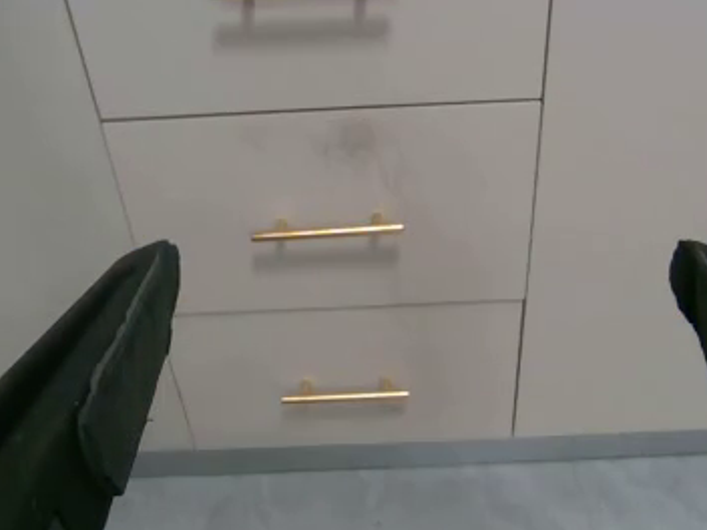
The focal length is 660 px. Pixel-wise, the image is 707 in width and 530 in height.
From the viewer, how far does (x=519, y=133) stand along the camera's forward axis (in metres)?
0.614

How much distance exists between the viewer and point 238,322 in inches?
29.46

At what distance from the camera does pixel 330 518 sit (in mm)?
877

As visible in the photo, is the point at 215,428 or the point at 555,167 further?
the point at 215,428

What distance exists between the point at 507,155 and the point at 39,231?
1.559ft

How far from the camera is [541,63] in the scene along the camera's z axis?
1.892 ft

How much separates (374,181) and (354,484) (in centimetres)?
46.6

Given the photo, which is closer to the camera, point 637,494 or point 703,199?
point 703,199

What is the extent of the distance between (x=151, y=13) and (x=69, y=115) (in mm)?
126

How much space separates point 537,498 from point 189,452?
1.583 ft

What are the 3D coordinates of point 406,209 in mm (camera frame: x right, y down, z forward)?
(55, -56, 663)

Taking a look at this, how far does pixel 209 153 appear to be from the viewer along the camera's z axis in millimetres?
624

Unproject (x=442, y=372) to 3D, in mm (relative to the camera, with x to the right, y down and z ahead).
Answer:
(110, 131, 795)

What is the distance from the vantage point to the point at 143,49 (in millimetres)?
567

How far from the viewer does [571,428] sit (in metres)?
0.858

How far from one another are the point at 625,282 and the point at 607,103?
217mm

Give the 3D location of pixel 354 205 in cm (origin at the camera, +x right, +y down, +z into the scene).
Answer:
(0.2, -5.9, 65.9)

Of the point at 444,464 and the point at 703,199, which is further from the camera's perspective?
the point at 444,464

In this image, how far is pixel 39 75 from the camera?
1.903 feet

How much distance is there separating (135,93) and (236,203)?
13.7 cm

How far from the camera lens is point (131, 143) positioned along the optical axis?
24.33 inches
